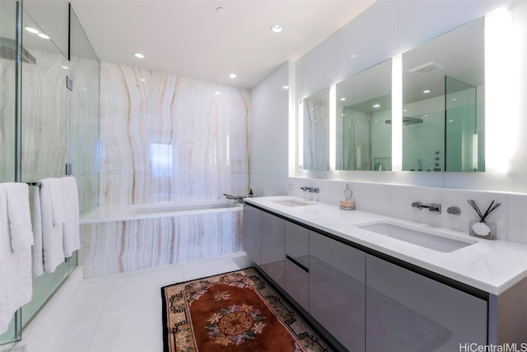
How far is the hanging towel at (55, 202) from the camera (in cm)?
161.9
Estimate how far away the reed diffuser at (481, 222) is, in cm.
118.0
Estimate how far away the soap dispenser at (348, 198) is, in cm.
201.0
